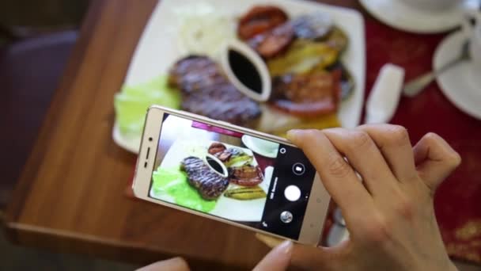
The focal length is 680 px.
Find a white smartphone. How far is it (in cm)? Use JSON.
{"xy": [229, 176], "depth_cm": 52.0}
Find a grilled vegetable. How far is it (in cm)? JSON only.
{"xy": [303, 58], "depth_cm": 66.9}
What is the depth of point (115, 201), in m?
0.601
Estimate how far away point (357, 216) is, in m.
0.460
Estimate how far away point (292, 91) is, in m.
0.646
